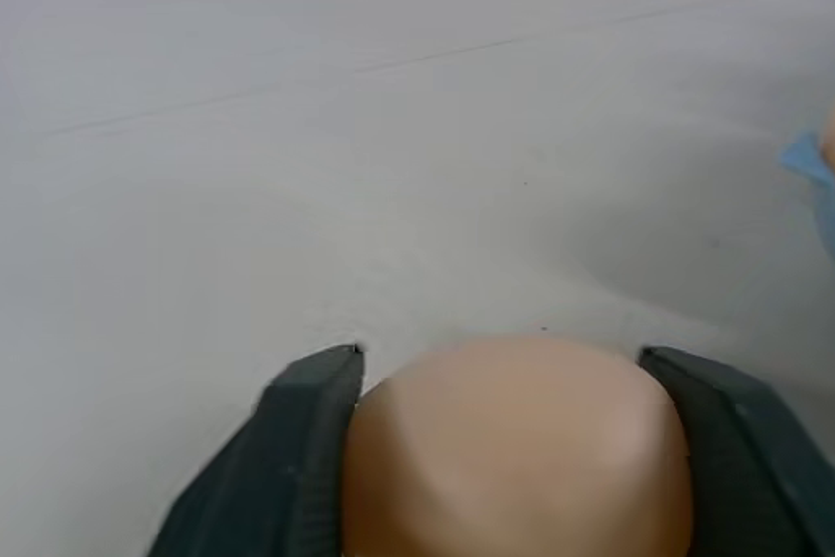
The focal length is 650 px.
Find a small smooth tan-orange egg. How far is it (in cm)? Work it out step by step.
Pixel: (518, 473)
Opposite edges: (344, 486), (689, 486)
Apparent size = 689 − 344 = 345 px
True size ≈ 4.2 cm
Depth = focal length × true size ÷ apparent size = 650 × 4.2 ÷ 345 = 7.9 cm
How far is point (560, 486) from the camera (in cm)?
7.3
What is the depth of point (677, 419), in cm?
8.4
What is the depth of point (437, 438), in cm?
7.7
